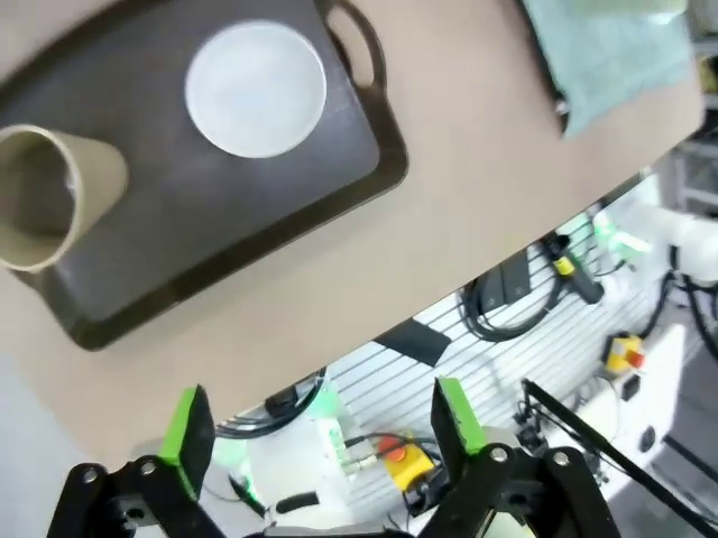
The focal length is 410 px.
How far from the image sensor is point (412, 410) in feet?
2.335

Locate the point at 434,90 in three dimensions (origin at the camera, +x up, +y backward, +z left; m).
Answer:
(0.200, -0.398, -0.090)

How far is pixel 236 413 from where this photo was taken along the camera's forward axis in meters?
0.453

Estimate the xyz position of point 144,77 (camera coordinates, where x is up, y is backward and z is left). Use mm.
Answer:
(185, -312, 191)

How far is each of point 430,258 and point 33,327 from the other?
0.461 m

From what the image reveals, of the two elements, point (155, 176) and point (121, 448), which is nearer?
point (155, 176)

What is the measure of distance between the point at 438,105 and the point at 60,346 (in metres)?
0.493

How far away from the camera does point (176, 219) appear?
0.364 metres

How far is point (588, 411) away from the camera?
81.3 cm

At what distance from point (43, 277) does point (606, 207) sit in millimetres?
918

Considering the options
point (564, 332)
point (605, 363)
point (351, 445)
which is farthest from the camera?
point (605, 363)

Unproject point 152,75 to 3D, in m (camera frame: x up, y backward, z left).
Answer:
(0.187, -0.314, 0.184)

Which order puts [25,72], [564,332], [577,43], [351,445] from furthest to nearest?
[564,332] > [351,445] > [577,43] > [25,72]

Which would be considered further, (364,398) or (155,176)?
(364,398)

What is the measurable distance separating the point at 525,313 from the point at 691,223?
37.9 cm

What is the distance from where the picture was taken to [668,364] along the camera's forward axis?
2.871ft

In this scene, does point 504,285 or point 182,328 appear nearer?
point 182,328

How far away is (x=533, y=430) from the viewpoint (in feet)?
2.603

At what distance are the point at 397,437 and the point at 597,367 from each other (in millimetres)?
551

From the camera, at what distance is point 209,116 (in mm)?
305

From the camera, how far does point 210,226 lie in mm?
376

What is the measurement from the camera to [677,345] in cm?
86.8

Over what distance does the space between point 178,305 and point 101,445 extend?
0.243m
